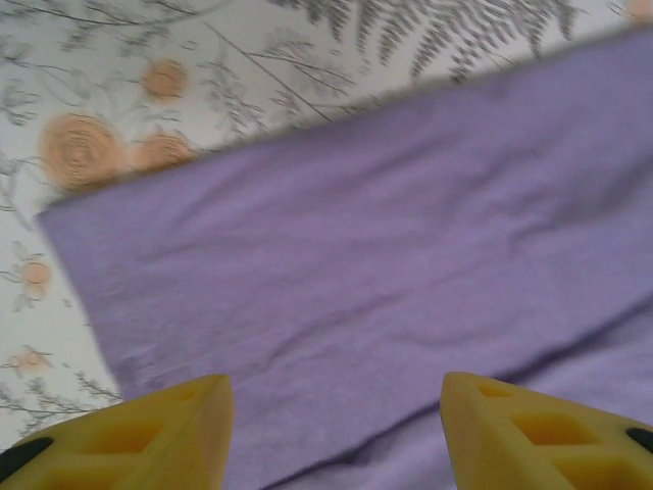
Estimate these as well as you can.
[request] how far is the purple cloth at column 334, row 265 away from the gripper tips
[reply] roughly 12.2 cm
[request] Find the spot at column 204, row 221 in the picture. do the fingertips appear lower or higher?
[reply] lower
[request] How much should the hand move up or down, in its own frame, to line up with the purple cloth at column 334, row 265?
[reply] down 3.1 cm
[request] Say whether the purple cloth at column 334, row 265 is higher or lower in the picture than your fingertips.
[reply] higher
